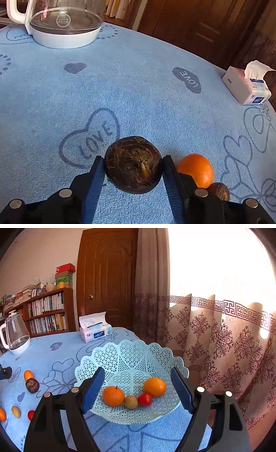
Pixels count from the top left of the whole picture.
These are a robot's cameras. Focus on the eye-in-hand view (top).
Between the dark brown round fruit at pixel (133,165) and the tissue pack at pixel (248,86), how far is it? Use a full sentence.
=> From the tissue pack at pixel (248,86) to the dark brown round fruit at pixel (133,165) it is 346 mm.
Camera-wise, the tissue pack at pixel (248,86) or pixel (224,156), which is closer? Use a full sentence.
=> The tissue pack at pixel (248,86) and pixel (224,156) differ in depth, and the closer of them is pixel (224,156).
Pixel (198,134) from pixel (224,156), distance? Use a full sentence.
=> The segment joining pixel (198,134) and pixel (224,156) has a length of 51 mm.
What distance is the dark brown round fruit at pixel (133,165) from the camera at? Use a full sentence.
=> In this image, the depth of the dark brown round fruit at pixel (133,165) is roughly 104 mm.
Camera distance of pixel (238,171)? Use a full sentence.
=> The range from the camera to pixel (238,171) is 207 mm.
what is distance between pixel (192,29) and pixel (261,112)
Use a full sentence.
=> The distance of pixel (192,29) from pixel (261,112) is about 1022 mm.
nearer the camera? pixel (102,60) or pixel (192,29)
Use a full sentence.
=> Comparing pixel (102,60) with pixel (192,29), the nearer to the camera is pixel (102,60).
